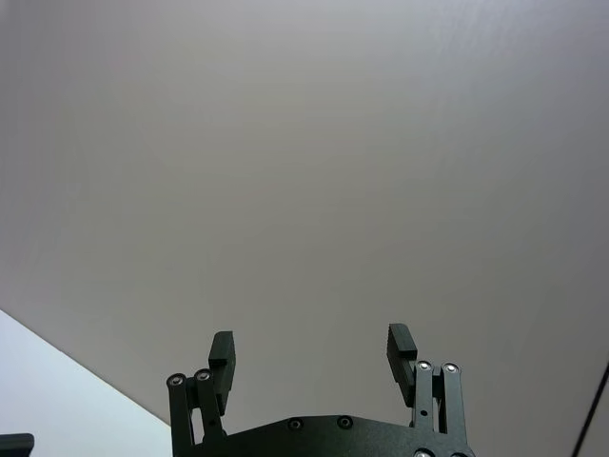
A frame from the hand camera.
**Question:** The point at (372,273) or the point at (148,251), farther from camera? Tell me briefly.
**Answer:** The point at (148,251) is further.

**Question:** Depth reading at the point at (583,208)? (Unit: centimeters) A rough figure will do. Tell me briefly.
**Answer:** Roughly 35 cm.

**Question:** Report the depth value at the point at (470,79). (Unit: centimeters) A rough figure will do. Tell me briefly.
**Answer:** The camera is 40 cm from the point at (470,79).

